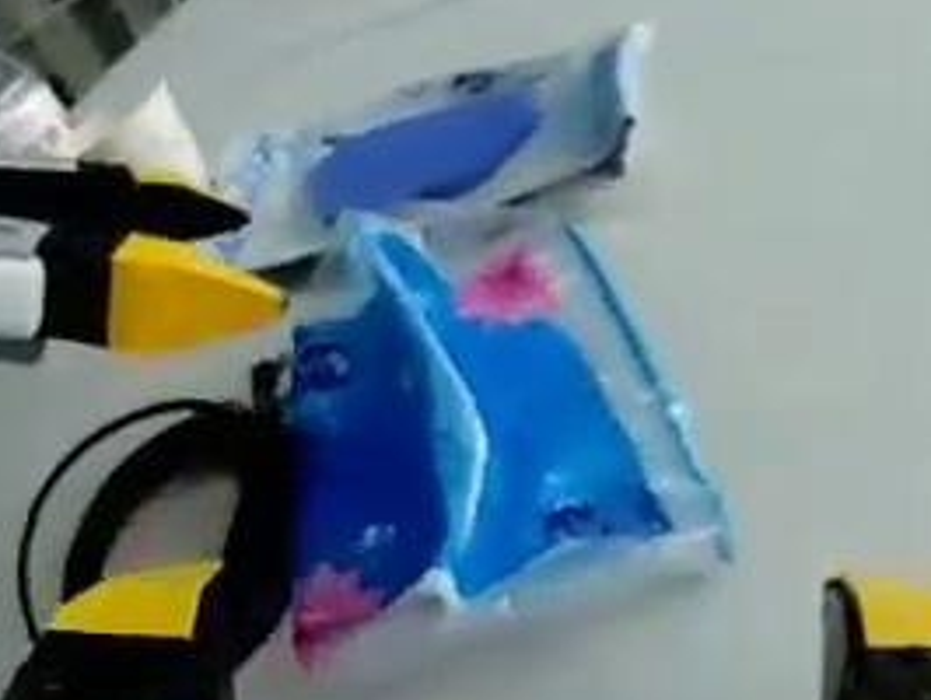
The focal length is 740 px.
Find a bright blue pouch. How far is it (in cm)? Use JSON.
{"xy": [495, 449], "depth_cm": 16.3}
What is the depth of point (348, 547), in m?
0.157
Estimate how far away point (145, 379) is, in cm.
28.7
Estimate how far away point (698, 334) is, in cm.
19.8
